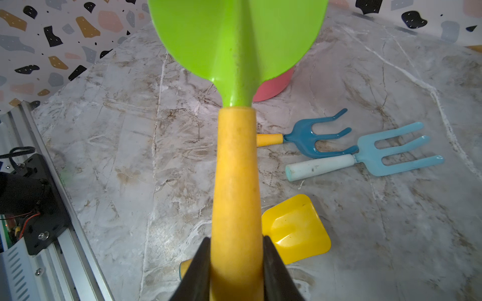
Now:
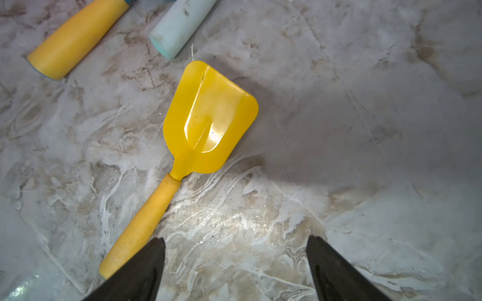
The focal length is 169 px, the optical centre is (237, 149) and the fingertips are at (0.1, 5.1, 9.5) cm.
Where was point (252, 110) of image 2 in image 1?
[325, 246]
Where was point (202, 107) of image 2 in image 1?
[292, 218]
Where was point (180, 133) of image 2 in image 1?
[271, 222]
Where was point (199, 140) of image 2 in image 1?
[279, 234]
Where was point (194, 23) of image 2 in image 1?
[312, 175]
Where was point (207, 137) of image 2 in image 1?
[285, 236]
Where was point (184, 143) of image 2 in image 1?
[269, 228]
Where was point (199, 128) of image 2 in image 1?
[283, 228]
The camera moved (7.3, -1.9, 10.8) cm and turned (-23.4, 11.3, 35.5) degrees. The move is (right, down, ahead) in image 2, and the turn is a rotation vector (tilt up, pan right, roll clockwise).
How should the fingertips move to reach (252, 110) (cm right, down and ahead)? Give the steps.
Match in image 1: (325, 246)
Lens distortion: small, but non-square pixels can throw off triangulation
Estimated depth: about 14.5 cm
Right of the camera: about 1.3 cm
Down from the camera: about -3.1 cm
Offset = (right, down, depth) - fingertips = (1.3, -3.1, 14.5) - (0.1, 5.1, 9.5) = (1.2, -8.2, 5.0) cm
Is that point where the fingertips would close? no
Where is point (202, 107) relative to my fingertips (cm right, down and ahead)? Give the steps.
Match in image 1: (292, 218)
Lens distortion: small
Corrected for the turn = (292, 218) rotated by (23.4, -11.3, -35.5) degrees = (264, 117)
Disparity in x = 264 - 202 = 62 px
Pixels from centre = 264 - 237 = 27 px
Depth = (focal length * move right - pixels from centre * move ahead) / disparity = (169 * 7.3 - 27 * 10.8) / 62 = (1233.7 - 291.6) / 62 = 942.1 / 62 = 15.2 cm
Right of the camera: about -3.1 cm
Down from the camera: about -3.5 cm
Offset = (right, down, depth) - fingertips = (-3.1, -3.5, 15.2) - (0.1, 5.1, 9.5) = (-3.2, -8.6, 5.7) cm
Is that point where the fingertips would close? no
